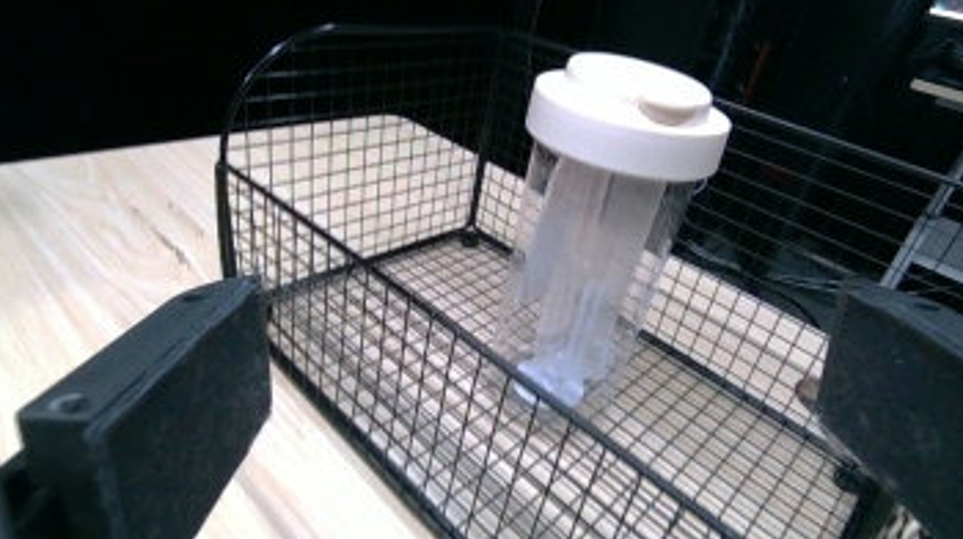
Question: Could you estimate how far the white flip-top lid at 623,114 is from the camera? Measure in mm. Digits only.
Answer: 226

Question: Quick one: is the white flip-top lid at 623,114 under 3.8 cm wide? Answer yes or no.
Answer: no

